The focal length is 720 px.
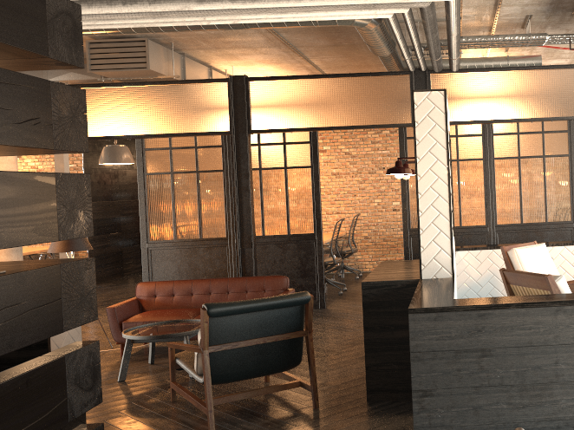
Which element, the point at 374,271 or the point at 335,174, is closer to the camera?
the point at 374,271

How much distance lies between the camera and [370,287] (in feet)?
16.3

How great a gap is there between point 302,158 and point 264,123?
3.67 ft

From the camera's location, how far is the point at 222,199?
944 cm

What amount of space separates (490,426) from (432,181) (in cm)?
177

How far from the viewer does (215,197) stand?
945 centimetres

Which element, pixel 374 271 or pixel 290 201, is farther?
pixel 290 201

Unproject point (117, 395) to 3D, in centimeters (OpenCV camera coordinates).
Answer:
(-119, 134, 594)

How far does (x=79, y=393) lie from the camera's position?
3521 millimetres

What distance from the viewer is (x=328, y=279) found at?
10420 millimetres

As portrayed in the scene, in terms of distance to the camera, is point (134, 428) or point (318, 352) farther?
point (318, 352)

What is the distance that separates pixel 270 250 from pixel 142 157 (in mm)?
1930

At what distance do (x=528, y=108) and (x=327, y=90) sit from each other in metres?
2.21

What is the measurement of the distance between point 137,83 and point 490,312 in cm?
581

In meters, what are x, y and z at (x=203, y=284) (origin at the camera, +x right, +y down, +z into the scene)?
(-0.78, 0.69, 7.67)

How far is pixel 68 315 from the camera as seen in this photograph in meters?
3.46

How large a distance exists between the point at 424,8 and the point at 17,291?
3.16 m

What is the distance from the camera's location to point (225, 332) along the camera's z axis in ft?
15.9

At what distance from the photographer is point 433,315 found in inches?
146

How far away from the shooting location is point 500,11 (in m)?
6.59

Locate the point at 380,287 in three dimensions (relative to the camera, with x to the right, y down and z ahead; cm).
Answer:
(63, 49, 494)

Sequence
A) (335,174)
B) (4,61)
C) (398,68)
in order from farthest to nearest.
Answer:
(335,174), (398,68), (4,61)

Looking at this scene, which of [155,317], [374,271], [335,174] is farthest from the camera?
[335,174]
